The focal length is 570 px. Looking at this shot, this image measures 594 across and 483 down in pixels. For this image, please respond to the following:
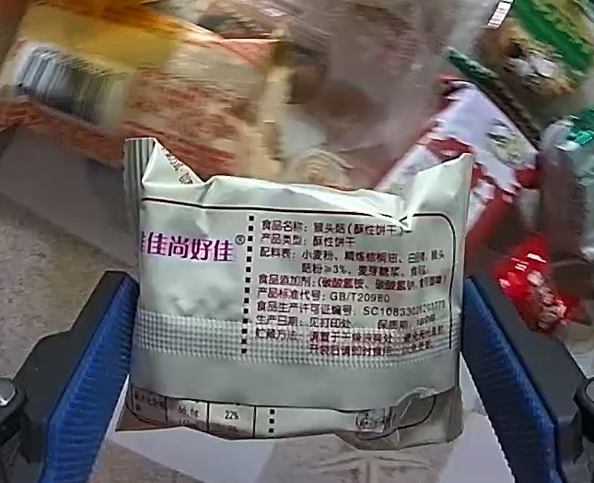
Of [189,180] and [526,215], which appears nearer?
[189,180]

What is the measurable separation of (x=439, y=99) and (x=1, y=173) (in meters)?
0.170

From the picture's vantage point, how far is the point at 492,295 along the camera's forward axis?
103 mm

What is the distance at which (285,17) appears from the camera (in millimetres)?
187

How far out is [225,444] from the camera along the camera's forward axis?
196 mm

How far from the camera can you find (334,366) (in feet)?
0.349

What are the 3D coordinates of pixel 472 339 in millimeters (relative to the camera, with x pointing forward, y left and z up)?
(107, -34, -20)

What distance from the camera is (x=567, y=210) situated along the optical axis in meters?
0.190

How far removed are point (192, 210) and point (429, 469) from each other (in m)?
0.158

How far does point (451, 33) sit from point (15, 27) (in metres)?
0.176

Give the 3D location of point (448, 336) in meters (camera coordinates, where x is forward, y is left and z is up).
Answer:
(0.111, -0.030, -0.020)

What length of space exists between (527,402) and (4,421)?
75mm

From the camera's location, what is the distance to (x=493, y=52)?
0.204 m

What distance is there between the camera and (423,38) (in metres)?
0.191

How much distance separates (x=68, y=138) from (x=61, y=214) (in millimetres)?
32

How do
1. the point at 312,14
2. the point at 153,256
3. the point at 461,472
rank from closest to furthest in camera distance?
1. the point at 153,256
2. the point at 312,14
3. the point at 461,472

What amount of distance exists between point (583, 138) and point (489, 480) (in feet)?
0.462

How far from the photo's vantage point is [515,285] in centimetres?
19.7

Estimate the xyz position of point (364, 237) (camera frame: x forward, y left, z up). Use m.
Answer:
(0.106, -0.013, 0.001)

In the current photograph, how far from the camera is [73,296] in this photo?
0.190 metres

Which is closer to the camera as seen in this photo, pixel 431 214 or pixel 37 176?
pixel 431 214

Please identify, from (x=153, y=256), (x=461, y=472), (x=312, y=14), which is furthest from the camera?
(x=461, y=472)

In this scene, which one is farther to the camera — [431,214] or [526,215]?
[526,215]
